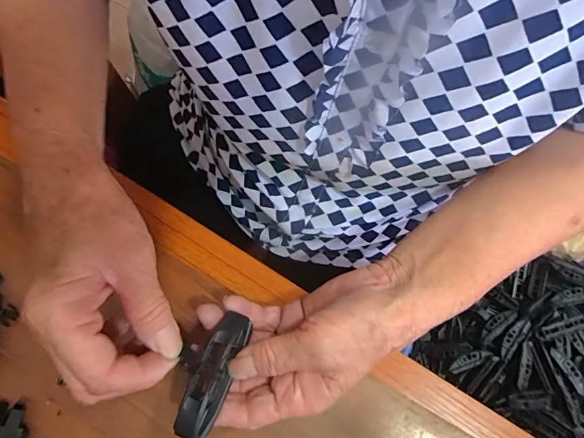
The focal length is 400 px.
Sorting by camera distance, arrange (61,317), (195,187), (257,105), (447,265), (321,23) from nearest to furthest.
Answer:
(61,317)
(321,23)
(447,265)
(257,105)
(195,187)

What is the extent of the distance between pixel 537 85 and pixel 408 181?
0.369ft

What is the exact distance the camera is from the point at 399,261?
0.838ft

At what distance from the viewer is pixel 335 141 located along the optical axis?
284 millimetres

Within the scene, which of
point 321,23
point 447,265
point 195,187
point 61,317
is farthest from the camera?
point 195,187

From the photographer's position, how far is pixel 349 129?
0.898ft

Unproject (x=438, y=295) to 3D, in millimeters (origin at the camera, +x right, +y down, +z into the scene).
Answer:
(85, 44, 232)

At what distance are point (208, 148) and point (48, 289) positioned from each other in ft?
0.830

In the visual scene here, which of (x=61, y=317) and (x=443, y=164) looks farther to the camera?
(x=443, y=164)

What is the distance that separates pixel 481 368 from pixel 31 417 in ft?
1.835

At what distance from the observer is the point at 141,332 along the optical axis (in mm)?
209

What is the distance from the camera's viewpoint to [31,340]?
29.1 centimetres

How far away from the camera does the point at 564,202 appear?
0.824 feet

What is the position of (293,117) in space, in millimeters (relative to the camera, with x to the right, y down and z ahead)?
(1, -69, 273)

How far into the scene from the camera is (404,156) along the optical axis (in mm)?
281

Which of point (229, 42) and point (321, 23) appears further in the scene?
point (229, 42)

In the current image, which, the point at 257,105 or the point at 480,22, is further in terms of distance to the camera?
the point at 257,105

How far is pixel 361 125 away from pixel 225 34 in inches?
4.05

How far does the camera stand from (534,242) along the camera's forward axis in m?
0.251

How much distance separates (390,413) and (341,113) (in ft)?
0.673

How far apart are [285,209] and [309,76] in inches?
5.68

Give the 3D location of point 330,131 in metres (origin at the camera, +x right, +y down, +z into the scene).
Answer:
(0.027, -0.061, 0.279)

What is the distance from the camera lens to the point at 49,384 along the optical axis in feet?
0.921
